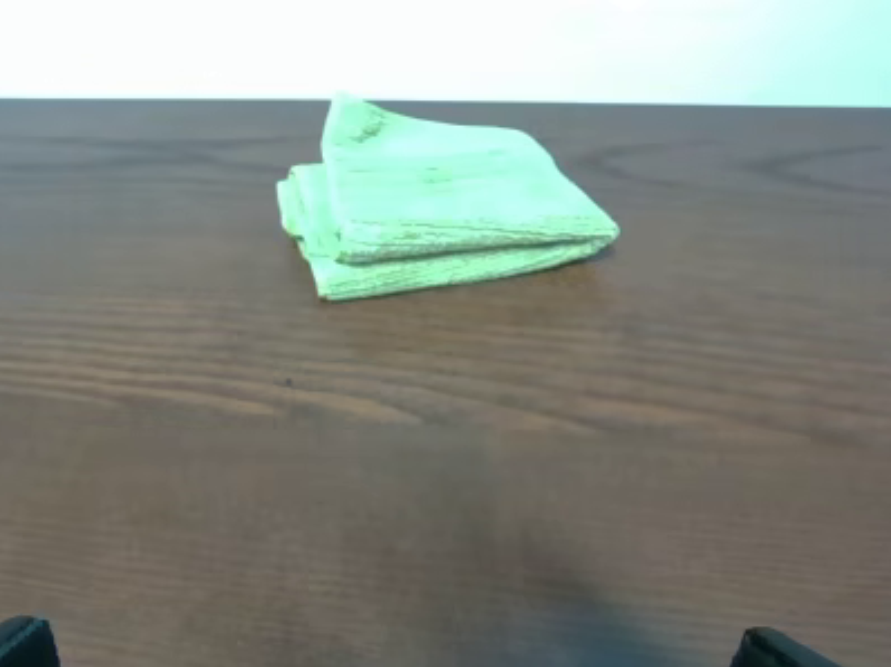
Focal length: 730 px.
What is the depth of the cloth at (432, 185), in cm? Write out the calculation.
True size ≈ 15.4 cm
Endpoints: (282, 207), (556, 167)
Apparent size = sqrt((556 - 282)^2 + (207 - 167)^2) = 277 px
Distance from the camera = focal length * true size / apparent size = 730 * 15.4 / 277 = 40.6 cm
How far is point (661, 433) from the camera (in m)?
0.30
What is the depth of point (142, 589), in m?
0.26
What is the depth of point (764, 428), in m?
0.30
